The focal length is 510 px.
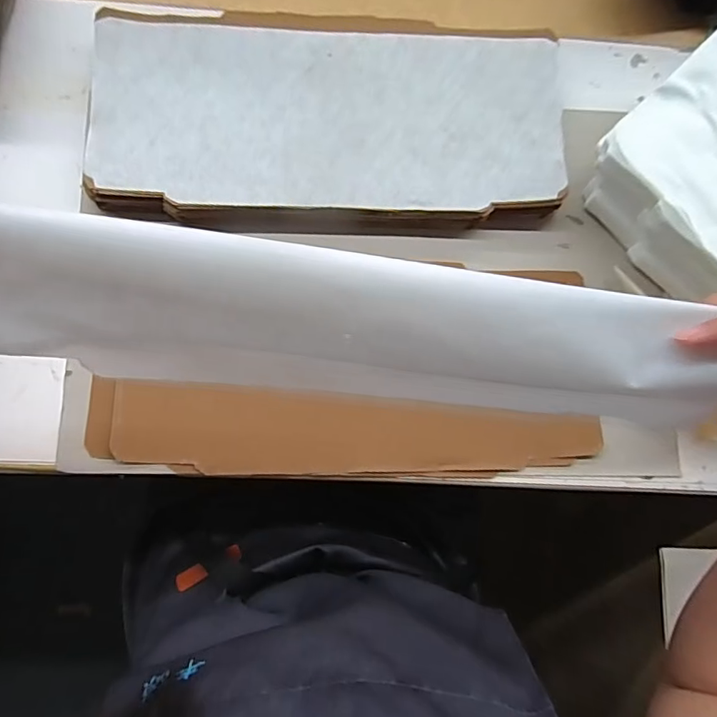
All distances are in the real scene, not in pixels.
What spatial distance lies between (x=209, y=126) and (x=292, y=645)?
0.432 meters

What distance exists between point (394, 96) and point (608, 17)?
251 millimetres

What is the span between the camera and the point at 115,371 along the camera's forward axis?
11.32 inches

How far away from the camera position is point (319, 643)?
0.919 ft

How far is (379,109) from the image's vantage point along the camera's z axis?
1.621 ft

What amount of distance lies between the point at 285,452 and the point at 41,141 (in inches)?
14.69

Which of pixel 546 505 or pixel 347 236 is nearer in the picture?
pixel 347 236

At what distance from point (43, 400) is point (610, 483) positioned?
50.2 centimetres

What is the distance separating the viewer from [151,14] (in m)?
0.488

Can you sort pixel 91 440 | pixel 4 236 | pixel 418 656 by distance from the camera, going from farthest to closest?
pixel 91 440 → pixel 418 656 → pixel 4 236

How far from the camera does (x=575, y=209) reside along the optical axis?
0.523m

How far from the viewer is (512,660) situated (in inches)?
11.70

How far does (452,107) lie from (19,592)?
117.5cm

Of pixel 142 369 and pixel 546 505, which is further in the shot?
pixel 546 505

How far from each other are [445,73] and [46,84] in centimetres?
37.5

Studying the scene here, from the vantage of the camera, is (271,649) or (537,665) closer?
(271,649)

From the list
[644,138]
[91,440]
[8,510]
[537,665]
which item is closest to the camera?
[91,440]

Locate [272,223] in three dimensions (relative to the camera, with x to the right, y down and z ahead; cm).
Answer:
(-8.1, -12.0, 47.6)

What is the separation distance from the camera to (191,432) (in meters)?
0.425

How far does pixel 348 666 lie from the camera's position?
0.851ft

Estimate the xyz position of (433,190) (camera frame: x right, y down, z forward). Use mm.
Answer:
(64, -148, 481)

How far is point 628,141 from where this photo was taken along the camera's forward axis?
46.0cm

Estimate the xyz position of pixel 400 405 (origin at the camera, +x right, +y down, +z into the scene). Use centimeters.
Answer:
(3.4, 4.4, 44.7)
